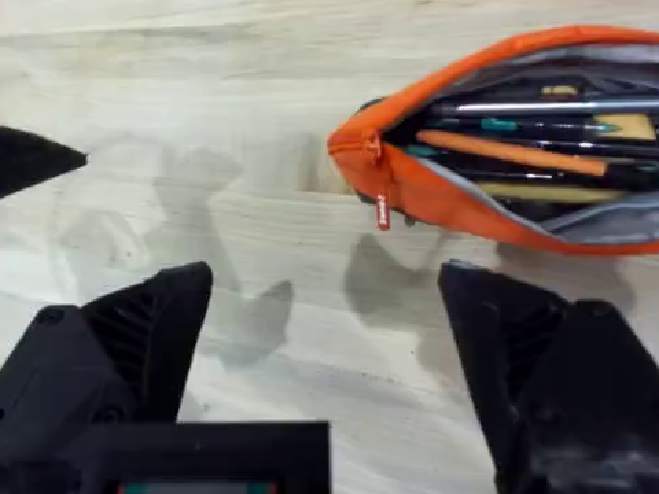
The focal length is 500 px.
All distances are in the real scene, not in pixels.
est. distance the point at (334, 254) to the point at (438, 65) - 16.2 cm
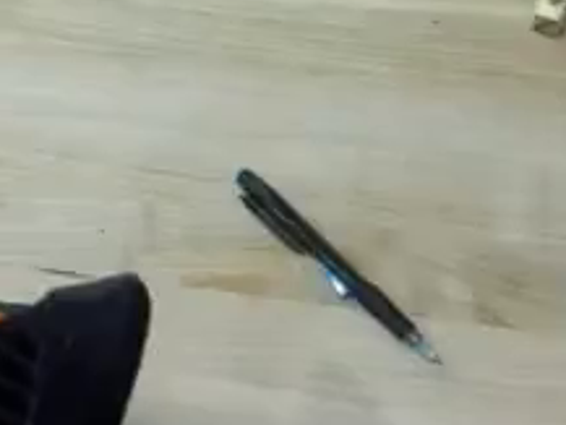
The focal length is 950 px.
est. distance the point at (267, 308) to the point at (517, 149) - 15.6 cm
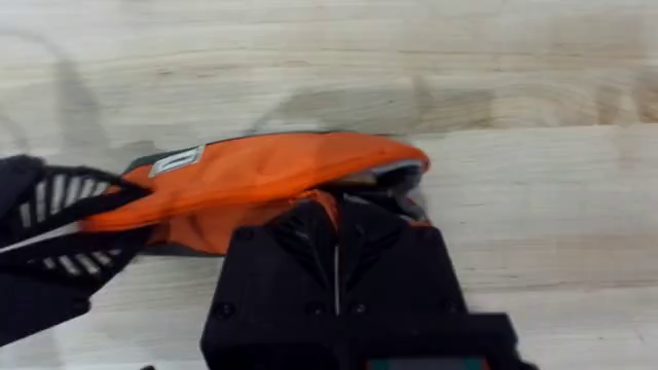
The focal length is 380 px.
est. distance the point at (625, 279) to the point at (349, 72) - 28.8 cm
